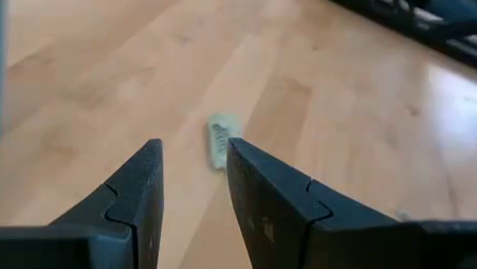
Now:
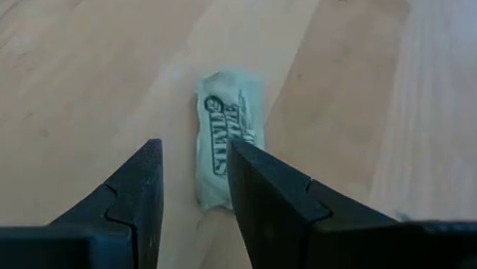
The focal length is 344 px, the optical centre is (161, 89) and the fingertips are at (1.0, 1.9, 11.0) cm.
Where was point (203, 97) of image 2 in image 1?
[211, 124]
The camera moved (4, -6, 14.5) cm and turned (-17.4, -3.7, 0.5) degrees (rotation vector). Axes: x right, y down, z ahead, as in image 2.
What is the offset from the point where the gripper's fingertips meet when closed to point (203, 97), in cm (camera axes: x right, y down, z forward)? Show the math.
Match in image 1: (211, 124)
Lens distortion: small
Without the rotation = (211, 124) rotated by (17.4, 3.7, -0.5) degrees = (235, 18)
Disparity in y = 18 - 97 = -79 px
Pixels from centre = 18 - 89 = -71 px
Depth = (focal length * move down - pixels from centre * move ahead) / disparity = (344 * (-6) - (-71) * 14.5) / (-79) = (-2064 - (-1029.5)) / (-79) = -1034.5 / (-79) = 13.1 cm
Right of the camera = (x - centre x) * depth / focal length = (203 - 161) * 13.1 / 344 = 1.6 cm
Down from the camera = (y - centre y) * depth / focal length = (97 - 89) * 13.1 / 344 = 0.3 cm
Offset = (right, down, depth) - fingertips = (1.6, 0.3, 13.1) - (1.0, 1.9, 11.0) = (0.6, -1.6, 2.1) cm
Is that point where the fingertips would close? no
